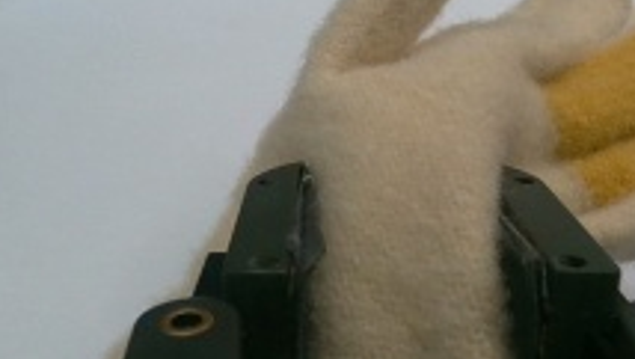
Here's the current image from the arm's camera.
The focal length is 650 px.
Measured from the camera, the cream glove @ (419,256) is 8 cm away.
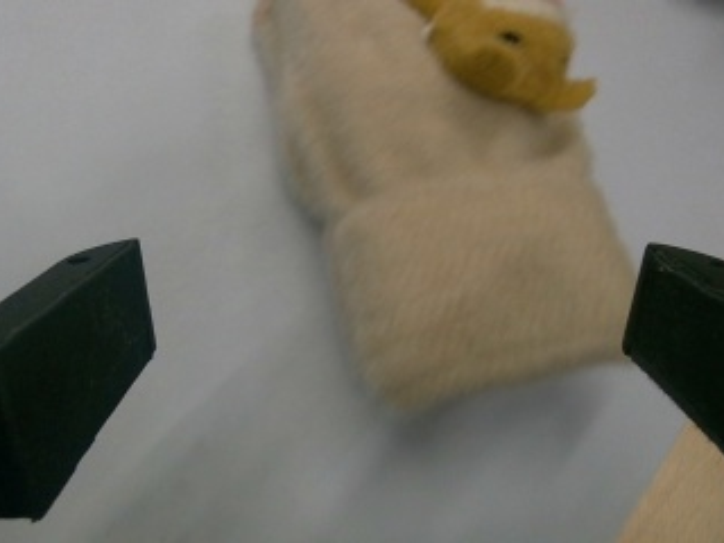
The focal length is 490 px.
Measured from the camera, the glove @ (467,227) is 14 cm away.
